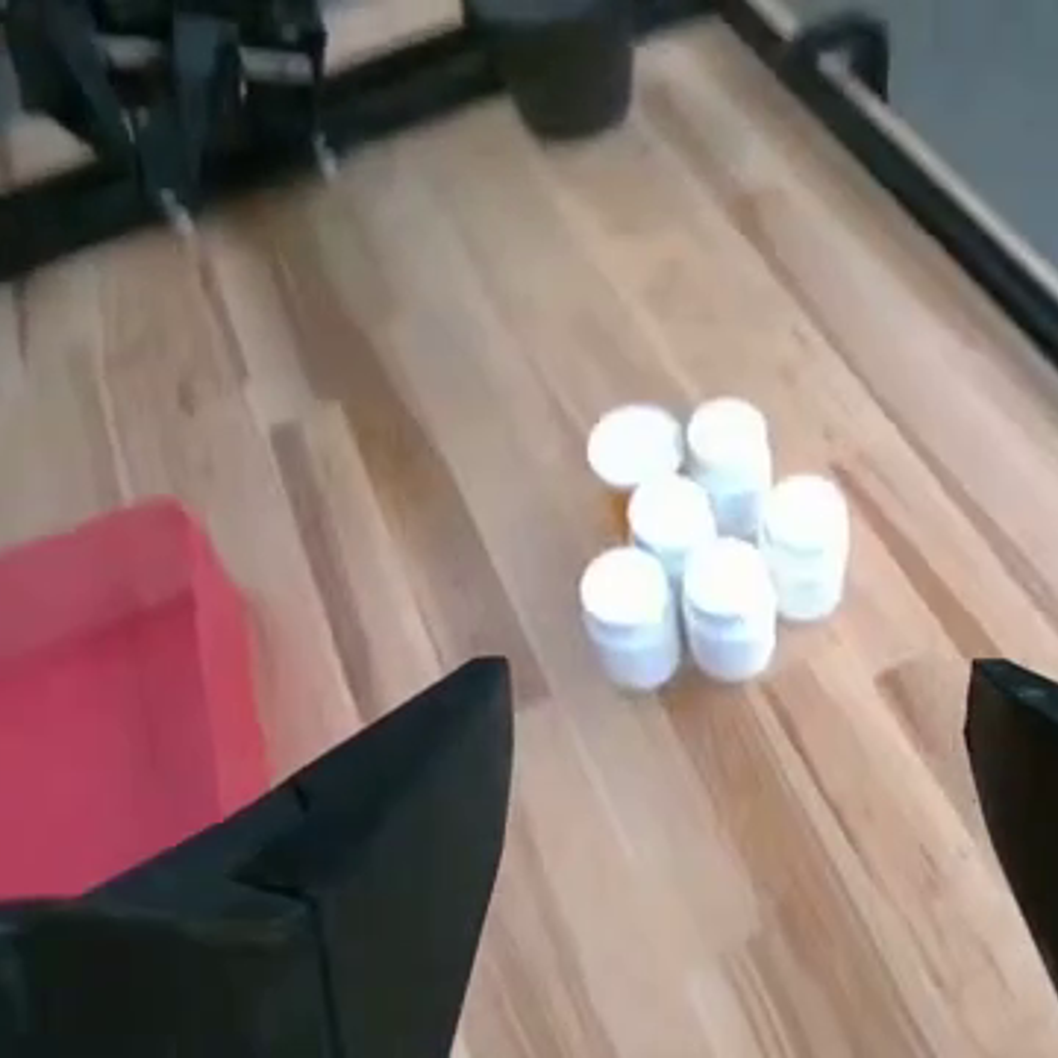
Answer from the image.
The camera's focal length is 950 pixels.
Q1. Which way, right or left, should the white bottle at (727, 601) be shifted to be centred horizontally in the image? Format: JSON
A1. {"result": "left"}

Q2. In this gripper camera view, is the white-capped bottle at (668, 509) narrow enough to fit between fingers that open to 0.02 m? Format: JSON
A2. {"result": false}

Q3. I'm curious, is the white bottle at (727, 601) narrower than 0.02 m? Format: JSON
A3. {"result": false}

